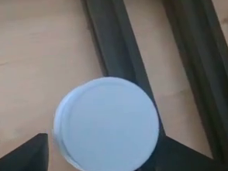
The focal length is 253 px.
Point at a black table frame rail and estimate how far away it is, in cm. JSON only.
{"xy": [118, 38], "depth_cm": 15.0}
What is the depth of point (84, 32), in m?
0.163
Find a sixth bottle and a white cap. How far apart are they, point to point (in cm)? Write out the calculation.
Sixth bottle: at (106, 126), depth ≈ 9.1 cm
White cap: at (141, 142), depth ≈ 9.2 cm
Gap in the image plane ≈ 1.4 cm
Depth gap = 9.2 - 9.1 = 0.1 cm
Total distance = √(gap in the image plane² + depth gap²) = √(1.4² + 0.1²) = 1.4 cm
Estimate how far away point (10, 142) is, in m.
0.150
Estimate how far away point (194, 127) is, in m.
0.160
